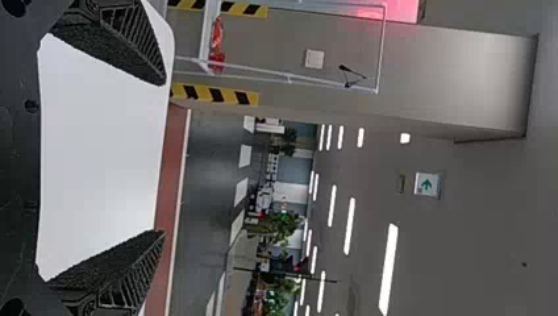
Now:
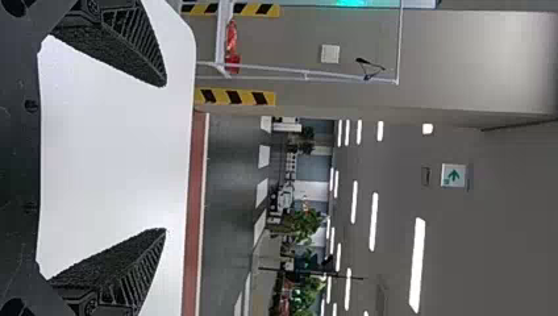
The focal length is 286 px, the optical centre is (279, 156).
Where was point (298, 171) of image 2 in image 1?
[278, 173]
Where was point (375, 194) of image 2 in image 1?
[352, 199]
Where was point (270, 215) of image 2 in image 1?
[248, 215]
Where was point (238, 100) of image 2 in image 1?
[221, 99]
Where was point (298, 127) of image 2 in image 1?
[281, 128]
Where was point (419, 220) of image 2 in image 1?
[392, 226]
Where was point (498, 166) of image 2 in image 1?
[467, 178]
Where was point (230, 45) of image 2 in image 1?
[216, 43]
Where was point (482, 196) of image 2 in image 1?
[452, 206]
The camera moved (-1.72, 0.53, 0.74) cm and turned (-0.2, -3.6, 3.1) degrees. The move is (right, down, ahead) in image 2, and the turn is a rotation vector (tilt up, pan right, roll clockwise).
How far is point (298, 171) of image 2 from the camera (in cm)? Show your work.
In image 1: (278, 173)
Lens distortion: small
Corrected for the turn = (278, 173) rotated by (0.2, 3.6, -3.1) degrees = (297, 172)
Shift in x = 297 - 298 = -1 px, too small to triangulate
Depth by eye ≈ 1082.5 cm
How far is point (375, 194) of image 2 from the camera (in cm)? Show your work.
In image 1: (352, 199)
Lens distortion: small
Corrected for the turn = (352, 199) rotated by (0.2, 3.6, -3.1) degrees = (374, 194)
Shift in x = 374 - 375 = -1 px, too small to triangulate
Depth by eye ≈ 621.6 cm
